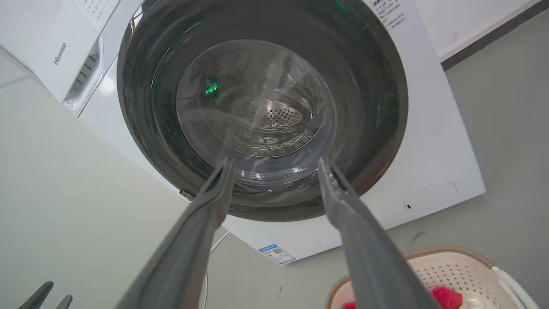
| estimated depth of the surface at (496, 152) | 54.0cm |
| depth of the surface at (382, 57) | 28.1cm |
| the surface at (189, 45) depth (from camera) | 32.6cm |
